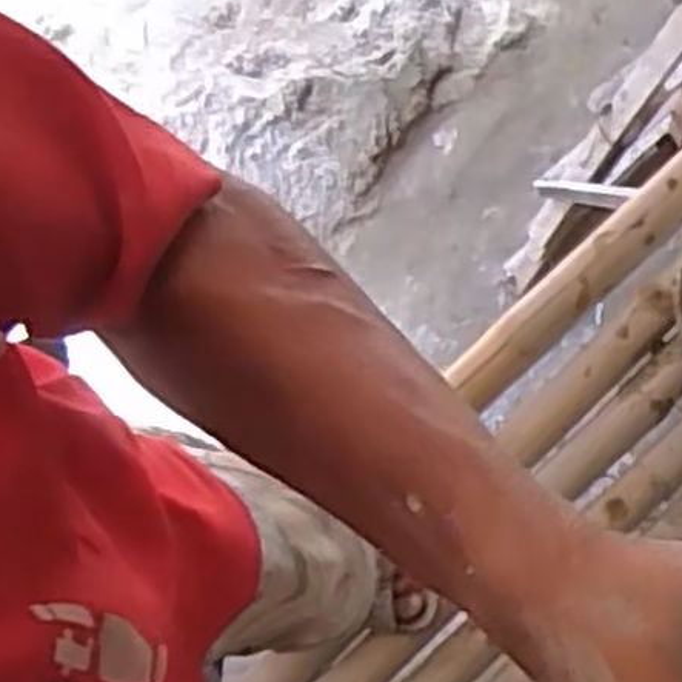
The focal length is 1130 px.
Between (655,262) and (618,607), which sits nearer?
(618,607)

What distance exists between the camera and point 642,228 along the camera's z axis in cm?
139.7

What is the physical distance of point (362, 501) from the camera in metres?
0.33

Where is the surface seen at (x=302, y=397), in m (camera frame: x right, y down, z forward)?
(-0.011, 0.016, 0.332)

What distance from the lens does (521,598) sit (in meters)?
0.27

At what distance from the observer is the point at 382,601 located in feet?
4.47

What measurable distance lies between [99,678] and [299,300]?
130 millimetres

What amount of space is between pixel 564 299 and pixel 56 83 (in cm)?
116.6

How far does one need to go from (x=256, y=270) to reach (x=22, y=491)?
0.10 metres

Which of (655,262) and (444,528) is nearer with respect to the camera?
(444,528)

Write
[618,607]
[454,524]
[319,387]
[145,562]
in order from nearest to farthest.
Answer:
[618,607], [454,524], [319,387], [145,562]

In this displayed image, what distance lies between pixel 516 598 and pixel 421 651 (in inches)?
45.48

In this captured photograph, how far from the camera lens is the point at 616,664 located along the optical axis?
0.26m

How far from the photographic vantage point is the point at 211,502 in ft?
2.07

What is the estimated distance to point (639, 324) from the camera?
140.0cm

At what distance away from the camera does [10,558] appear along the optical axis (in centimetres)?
31.7

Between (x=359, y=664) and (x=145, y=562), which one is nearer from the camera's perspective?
(x=145, y=562)

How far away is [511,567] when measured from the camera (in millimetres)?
278

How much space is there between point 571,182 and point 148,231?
227.2 centimetres

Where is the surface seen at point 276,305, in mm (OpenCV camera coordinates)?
(-19, -11, 350)

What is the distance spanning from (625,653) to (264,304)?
0.15m

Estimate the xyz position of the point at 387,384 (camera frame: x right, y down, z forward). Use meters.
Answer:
(0.013, 0.012, 0.323)

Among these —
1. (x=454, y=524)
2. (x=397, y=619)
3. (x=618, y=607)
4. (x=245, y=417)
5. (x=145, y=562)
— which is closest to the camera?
(x=618, y=607)
